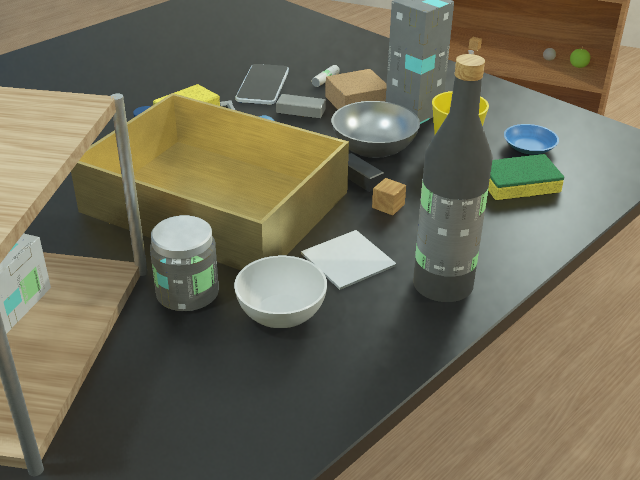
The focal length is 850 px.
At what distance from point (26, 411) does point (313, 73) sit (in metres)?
0.946

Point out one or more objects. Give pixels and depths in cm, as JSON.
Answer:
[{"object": "tile", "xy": [348, 259], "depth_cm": 110.4}, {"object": "sponge", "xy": [524, 177], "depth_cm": 122.6}]

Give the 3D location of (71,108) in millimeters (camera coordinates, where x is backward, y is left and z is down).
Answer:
(-914, 267, -141)

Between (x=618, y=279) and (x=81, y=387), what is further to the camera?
(x=618, y=279)

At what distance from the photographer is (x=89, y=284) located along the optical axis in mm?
1039

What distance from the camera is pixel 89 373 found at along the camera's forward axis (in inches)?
36.94

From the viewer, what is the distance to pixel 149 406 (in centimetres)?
90.0

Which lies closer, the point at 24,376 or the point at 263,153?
the point at 24,376

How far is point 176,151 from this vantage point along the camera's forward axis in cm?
132.4

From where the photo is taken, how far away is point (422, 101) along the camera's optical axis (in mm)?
1386

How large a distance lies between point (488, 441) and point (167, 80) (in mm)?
999

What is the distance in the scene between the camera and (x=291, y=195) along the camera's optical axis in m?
1.078

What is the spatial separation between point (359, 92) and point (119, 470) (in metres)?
0.794

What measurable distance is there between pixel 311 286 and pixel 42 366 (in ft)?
1.052

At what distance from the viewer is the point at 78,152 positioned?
2.800ft

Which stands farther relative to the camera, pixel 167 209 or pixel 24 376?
pixel 167 209

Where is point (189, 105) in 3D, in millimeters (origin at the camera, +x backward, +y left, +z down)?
(-1296, 199, -205)

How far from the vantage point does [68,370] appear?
920mm
